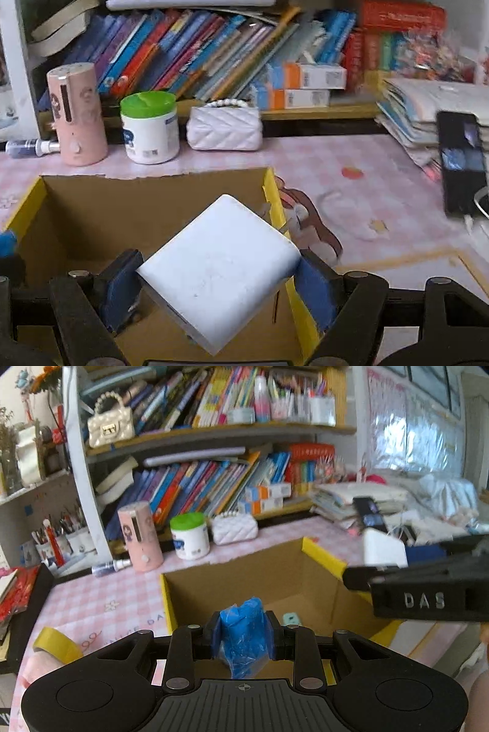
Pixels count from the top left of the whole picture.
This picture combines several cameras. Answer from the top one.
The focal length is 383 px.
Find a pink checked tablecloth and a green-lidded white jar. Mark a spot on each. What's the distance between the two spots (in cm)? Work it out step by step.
Pink checked tablecloth: at (373, 164), depth ≈ 60.5 cm
Green-lidded white jar: at (148, 126), depth ≈ 59.2 cm
Offset across the image ≈ 37.4 cm
Depth offset = 60.5 - 59.2 = 1.3 cm
Total distance = √(offset across the image² + depth offset²) = √(37.4² + 1.3²) = 37.4 cm
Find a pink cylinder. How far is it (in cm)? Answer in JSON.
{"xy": [77, 118], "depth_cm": 59.1}
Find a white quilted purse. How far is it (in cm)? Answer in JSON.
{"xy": [225, 131], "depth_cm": 62.9}
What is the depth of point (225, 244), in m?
0.130
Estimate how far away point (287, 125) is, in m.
0.752
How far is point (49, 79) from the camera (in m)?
0.566
